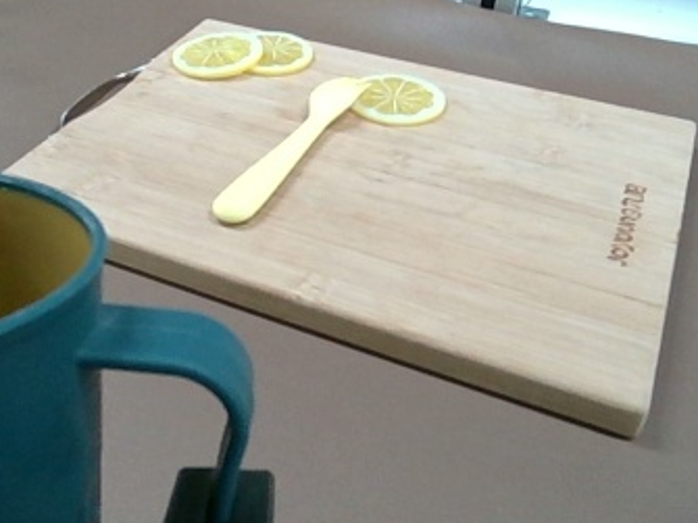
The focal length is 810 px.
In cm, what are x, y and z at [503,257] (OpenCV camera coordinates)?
(7.0, -0.2, 38.2)

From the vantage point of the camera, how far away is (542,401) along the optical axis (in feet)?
1.088

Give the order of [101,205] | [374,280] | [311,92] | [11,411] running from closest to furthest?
[11,411]
[374,280]
[101,205]
[311,92]

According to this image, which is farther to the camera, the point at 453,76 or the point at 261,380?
the point at 453,76

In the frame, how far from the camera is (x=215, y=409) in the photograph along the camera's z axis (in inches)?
12.81

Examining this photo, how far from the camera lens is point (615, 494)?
307 millimetres

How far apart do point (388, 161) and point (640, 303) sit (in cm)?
14.9

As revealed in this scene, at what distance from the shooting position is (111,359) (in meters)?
0.112

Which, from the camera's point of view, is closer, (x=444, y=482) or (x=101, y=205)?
(x=444, y=482)

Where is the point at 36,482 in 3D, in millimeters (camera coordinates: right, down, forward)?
(-43, 31, 109)

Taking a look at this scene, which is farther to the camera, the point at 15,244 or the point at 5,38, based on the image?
the point at 5,38

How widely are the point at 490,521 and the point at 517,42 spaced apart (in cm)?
37.1

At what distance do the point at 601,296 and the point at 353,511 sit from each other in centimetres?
15.0

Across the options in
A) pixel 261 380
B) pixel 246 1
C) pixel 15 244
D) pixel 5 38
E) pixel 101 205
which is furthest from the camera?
pixel 246 1

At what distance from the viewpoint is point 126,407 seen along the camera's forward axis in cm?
32.1

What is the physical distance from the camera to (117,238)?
0.378 metres

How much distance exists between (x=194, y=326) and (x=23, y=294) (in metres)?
0.042

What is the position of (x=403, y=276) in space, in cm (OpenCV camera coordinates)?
(2.4, 0.6, 36.9)

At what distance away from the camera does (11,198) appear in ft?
0.451

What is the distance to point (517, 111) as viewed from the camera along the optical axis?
1.604 feet

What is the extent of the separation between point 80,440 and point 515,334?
0.251 m

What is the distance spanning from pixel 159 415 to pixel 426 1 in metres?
0.403

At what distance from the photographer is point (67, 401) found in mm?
111
